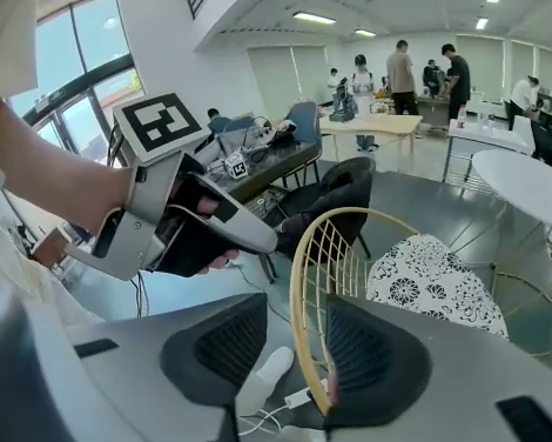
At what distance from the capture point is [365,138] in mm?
2529

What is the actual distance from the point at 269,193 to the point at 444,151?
295.1 cm

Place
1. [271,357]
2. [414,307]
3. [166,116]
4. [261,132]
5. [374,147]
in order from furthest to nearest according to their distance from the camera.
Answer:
[374,147] → [261,132] → [271,357] → [414,307] → [166,116]

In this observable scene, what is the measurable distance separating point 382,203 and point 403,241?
40.67 inches

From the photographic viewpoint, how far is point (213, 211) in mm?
153

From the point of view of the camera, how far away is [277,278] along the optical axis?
1105 millimetres

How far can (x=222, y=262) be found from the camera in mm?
207

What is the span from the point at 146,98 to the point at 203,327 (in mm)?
178

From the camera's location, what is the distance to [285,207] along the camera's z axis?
88.1cm

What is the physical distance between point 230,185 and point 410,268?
0.708 m

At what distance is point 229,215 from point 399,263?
0.473m

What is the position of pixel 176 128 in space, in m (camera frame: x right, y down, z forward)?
(-0.083, -0.073, 0.127)

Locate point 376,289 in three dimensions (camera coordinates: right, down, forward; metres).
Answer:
(0.254, 0.182, 0.403)

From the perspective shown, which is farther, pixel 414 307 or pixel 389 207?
pixel 389 207

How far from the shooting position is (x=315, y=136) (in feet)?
3.658

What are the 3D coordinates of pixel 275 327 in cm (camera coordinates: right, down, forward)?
(-1.2, 56.7, 88.3)

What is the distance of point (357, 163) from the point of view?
62.7 centimetres

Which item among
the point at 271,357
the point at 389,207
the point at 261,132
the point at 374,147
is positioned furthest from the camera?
the point at 374,147

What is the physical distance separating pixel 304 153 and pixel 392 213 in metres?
0.884

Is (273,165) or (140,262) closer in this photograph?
(140,262)

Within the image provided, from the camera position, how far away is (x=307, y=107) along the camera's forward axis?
1218mm

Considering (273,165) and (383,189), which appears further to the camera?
(383,189)

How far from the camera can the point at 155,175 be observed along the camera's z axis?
118mm
